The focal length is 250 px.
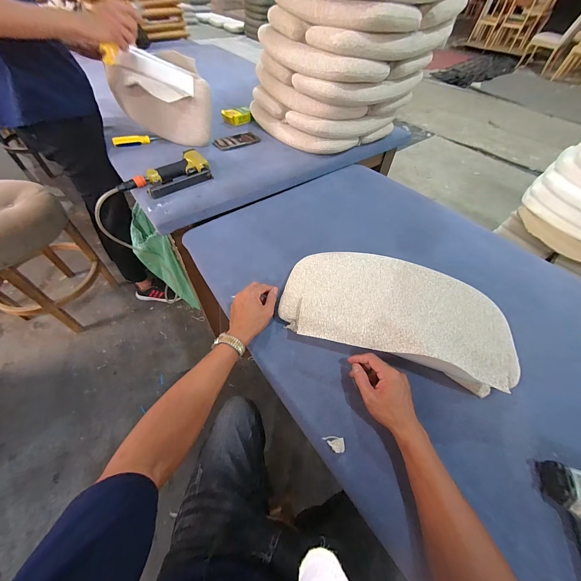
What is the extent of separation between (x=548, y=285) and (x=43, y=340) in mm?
2037

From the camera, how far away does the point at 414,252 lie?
67.6cm

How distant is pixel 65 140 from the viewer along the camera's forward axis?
78.9cm

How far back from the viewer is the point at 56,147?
79.0 cm

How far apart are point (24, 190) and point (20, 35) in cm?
64.6

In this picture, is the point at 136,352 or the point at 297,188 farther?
the point at 136,352

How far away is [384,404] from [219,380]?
10.22 inches

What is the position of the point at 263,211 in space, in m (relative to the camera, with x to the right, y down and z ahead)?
(-0.079, -0.232, 0.736)

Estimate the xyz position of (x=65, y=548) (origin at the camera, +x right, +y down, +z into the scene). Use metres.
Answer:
(-0.177, 0.203, 0.199)

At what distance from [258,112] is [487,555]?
4.025ft

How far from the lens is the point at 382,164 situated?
114.7cm

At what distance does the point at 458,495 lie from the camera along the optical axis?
0.329 meters

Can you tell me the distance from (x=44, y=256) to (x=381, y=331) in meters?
1.927

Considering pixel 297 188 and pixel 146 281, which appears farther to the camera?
pixel 146 281

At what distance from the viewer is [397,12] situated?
1.968ft

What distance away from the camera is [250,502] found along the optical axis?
0.508 metres

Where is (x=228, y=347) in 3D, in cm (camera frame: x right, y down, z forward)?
(-10.9, 10.0, 44.2)

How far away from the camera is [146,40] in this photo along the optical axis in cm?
169.8

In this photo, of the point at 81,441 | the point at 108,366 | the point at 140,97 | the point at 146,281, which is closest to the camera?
the point at 140,97

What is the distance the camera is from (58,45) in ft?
2.278

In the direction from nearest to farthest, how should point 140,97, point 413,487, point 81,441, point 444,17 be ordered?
point 413,487 → point 444,17 → point 140,97 → point 81,441

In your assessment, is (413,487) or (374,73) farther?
(374,73)

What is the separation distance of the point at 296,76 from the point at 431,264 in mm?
698
